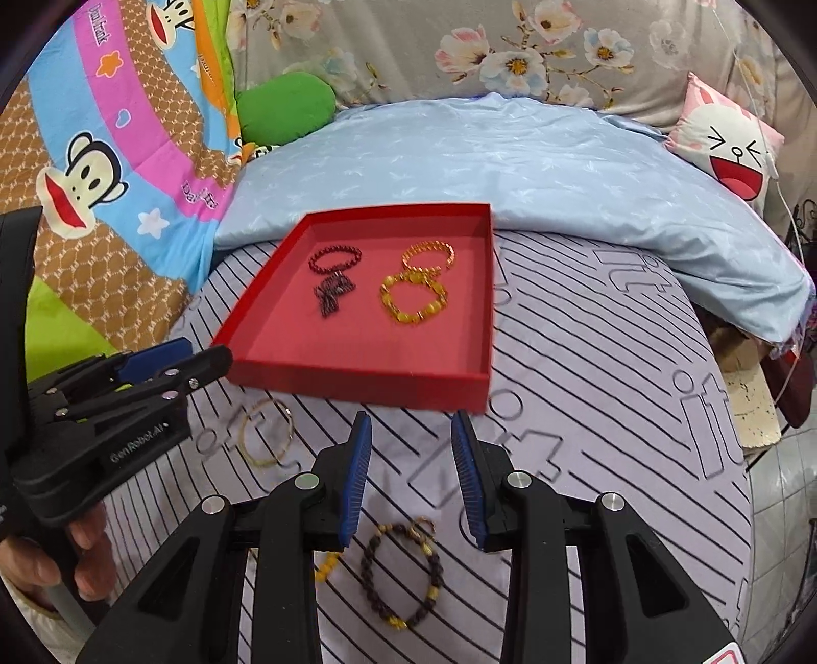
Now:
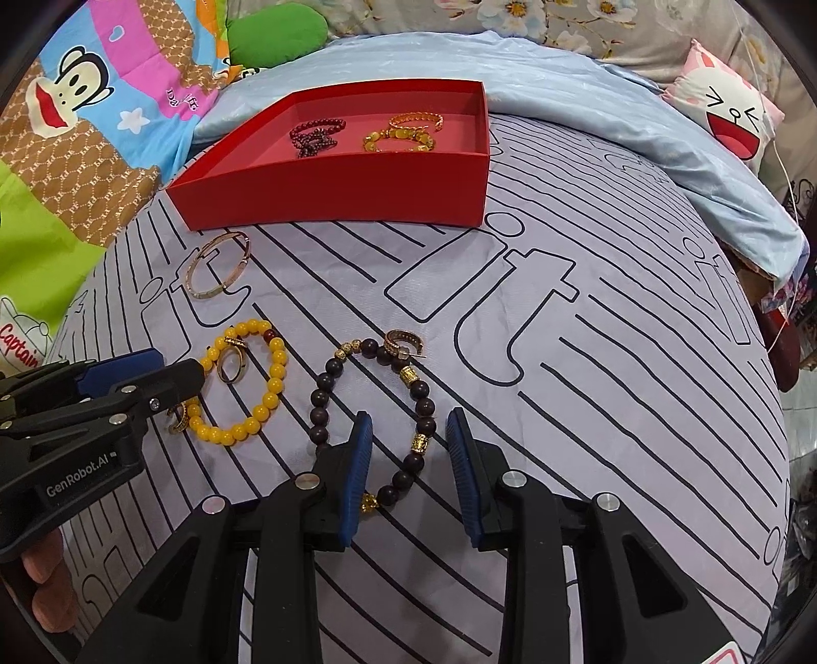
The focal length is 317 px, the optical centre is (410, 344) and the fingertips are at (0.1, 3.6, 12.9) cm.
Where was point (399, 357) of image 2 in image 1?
[420, 538]
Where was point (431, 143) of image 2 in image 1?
[443, 293]
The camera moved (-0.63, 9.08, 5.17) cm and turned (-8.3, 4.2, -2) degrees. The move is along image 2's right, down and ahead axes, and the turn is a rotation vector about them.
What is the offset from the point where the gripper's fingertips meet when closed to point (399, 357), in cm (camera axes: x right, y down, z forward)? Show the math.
Match in image 1: (420, 538)
Lens distortion: too large to triangulate
Estimated depth ≈ 13.5 cm
Right of the camera = (x − centre x) × depth / focal length = (399 − 410) × 13.5 / 317 = -0.5 cm
Down from the camera = (y − centre y) × depth / focal length = (357 − 344) × 13.5 / 317 = 0.6 cm
Offset = (right, down, depth) − fingertips = (-0.5, 0.6, 13.5) − (0.1, 3.6, 12.9) = (-0.6, -3.0, 0.6) cm
Between the fingers? no
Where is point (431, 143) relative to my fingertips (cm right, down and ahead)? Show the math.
Match in image 1: (443, 293)
Lens distortion: too large to triangulate
Estimated depth ≈ 24.0 cm
Right of the camera ≈ 1.9 cm
Down from the camera ≈ -17.8 cm
Offset = (right, down, depth) − fingertips = (1.9, -17.8, 24.0) − (0.1, 3.6, 12.9) = (1.8, -21.4, 11.1) cm
Between the fingers? no
